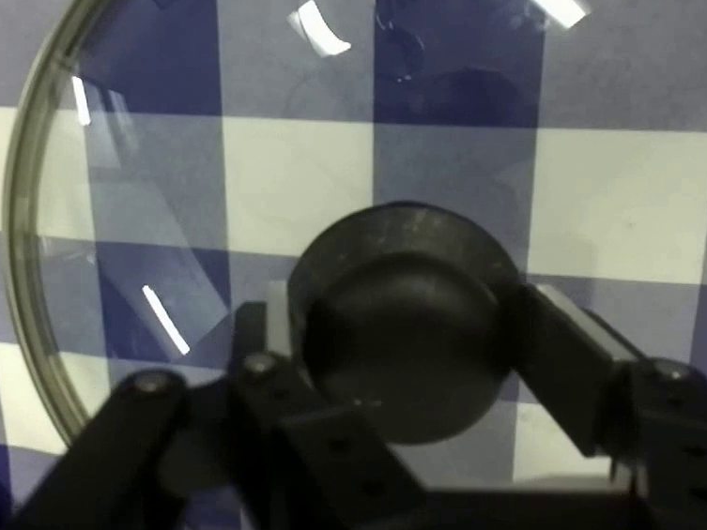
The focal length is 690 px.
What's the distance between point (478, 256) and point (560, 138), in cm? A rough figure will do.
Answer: 5
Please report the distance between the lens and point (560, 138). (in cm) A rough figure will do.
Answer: 19
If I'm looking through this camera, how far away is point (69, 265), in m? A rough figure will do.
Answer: 0.22
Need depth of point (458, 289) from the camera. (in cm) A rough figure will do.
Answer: 16
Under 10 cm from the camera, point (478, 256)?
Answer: No.
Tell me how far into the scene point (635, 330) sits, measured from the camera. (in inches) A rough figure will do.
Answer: 8
